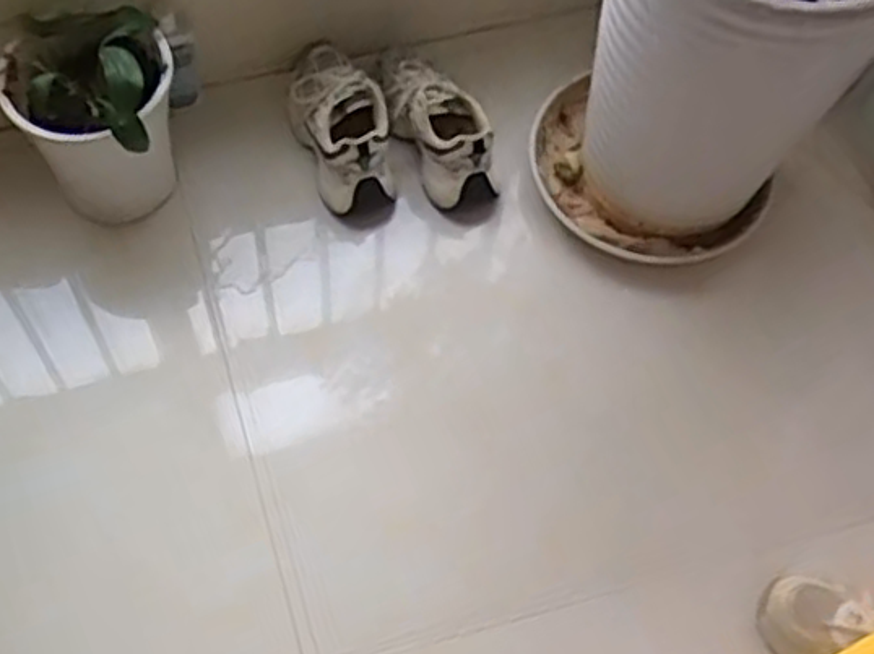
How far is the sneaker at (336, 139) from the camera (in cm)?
129.9
